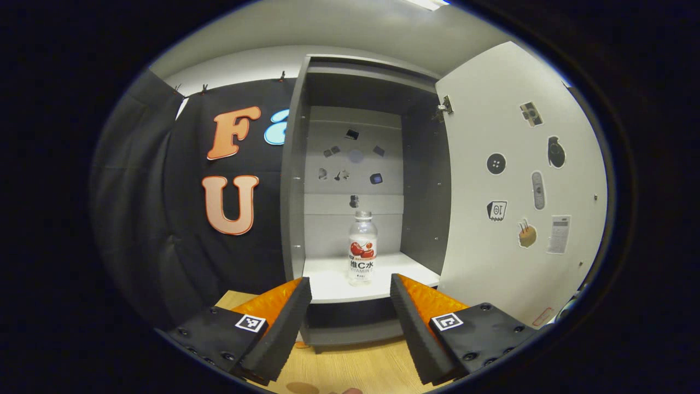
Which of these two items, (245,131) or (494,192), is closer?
(494,192)

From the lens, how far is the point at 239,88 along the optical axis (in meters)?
0.727

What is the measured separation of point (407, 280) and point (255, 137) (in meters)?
0.919

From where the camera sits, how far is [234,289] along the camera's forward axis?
0.700 meters

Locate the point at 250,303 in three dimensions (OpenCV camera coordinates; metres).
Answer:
(-0.069, 0.083, 0.088)

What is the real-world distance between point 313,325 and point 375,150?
74.3 centimetres

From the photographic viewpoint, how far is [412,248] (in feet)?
1.835

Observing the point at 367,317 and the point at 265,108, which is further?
the point at 265,108

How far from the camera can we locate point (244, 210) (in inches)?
28.10

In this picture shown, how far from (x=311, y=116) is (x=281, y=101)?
1.278 feet

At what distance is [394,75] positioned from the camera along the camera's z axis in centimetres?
35.3

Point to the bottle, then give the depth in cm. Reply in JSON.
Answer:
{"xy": [362, 249], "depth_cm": 36.5}

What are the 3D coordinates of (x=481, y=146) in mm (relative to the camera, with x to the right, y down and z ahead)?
(274, -123, 268)

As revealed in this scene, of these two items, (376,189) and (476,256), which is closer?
(476,256)

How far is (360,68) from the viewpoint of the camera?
1.096ft

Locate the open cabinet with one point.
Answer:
[295,180]

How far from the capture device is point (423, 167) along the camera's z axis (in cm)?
51.6

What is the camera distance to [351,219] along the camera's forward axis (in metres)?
0.618

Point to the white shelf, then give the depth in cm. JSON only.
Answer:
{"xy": [372, 279], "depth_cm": 39.0}

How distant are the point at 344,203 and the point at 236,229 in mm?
546
